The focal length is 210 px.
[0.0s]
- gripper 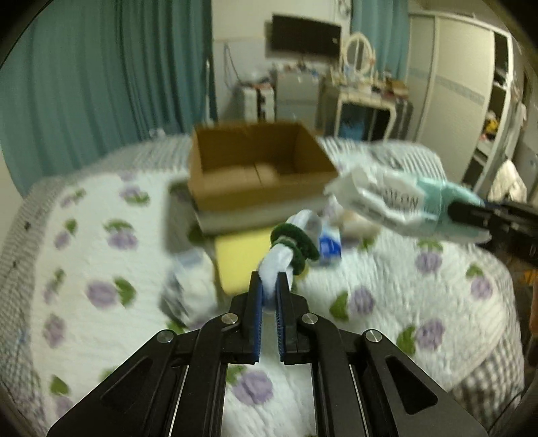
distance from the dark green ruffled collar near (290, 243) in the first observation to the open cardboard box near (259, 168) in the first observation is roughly 342 millimeters
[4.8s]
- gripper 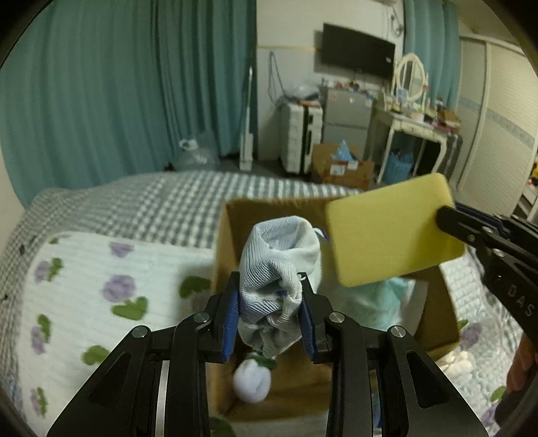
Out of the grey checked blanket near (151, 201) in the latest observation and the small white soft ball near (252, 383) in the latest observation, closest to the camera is the small white soft ball.
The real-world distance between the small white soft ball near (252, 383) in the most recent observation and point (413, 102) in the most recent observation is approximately 2372 millimeters.
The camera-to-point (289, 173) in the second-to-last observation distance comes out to 447 millimeters.
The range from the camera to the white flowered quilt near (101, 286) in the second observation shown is 194 millimeters.
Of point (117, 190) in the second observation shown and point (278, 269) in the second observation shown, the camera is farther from point (117, 190) in the second observation shown.
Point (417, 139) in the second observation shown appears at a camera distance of 1676 millimeters.
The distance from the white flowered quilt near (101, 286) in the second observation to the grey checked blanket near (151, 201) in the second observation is 197 millimeters.
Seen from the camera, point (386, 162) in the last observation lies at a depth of 1619 millimeters.
